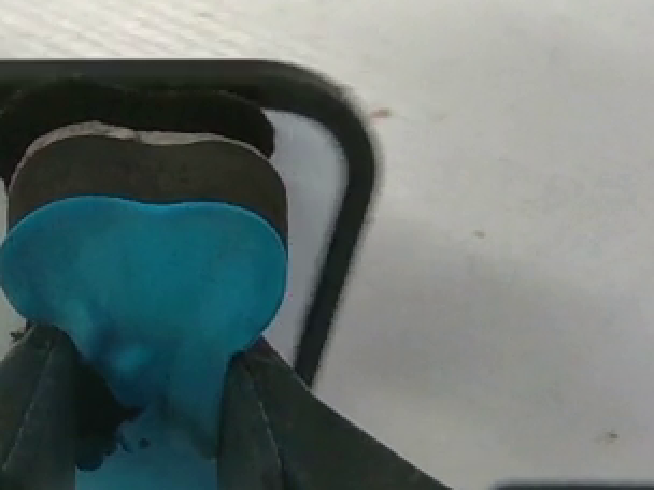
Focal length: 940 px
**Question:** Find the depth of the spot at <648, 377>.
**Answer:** 266 millimetres

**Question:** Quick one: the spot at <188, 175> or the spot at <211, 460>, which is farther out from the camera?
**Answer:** the spot at <211, 460>

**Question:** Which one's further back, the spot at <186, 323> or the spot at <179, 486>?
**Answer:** the spot at <179, 486>

